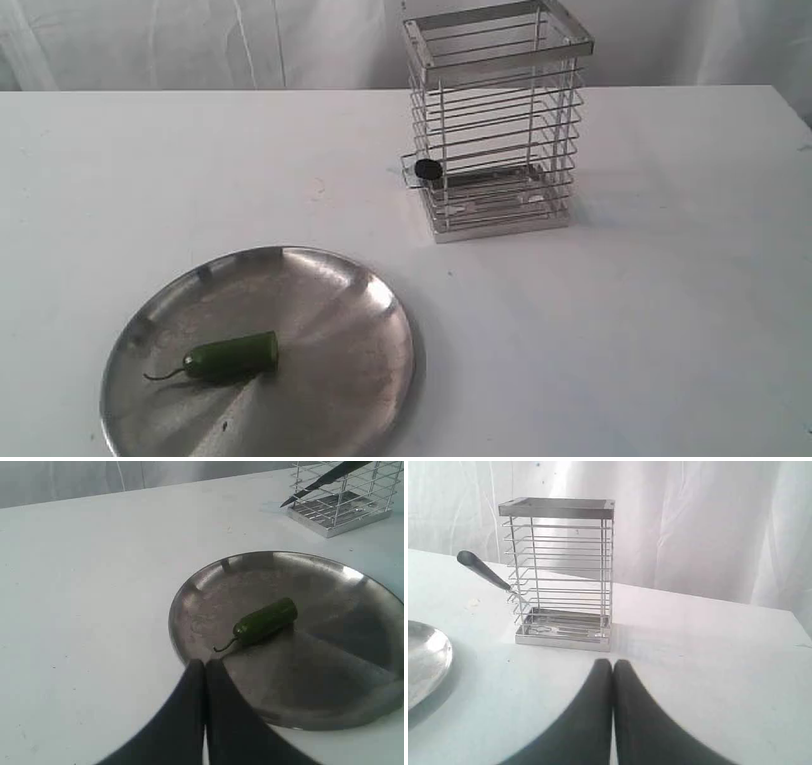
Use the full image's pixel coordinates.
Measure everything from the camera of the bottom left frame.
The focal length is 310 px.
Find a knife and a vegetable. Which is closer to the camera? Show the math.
Knife: at (315, 482), depth ≈ 53.2 cm
Vegetable: at (265, 623), depth ≈ 31.0 cm
Compare the depths: 31.0 < 53.2
Answer: vegetable
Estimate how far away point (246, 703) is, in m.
0.086
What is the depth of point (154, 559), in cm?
45.7
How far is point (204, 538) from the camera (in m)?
0.510
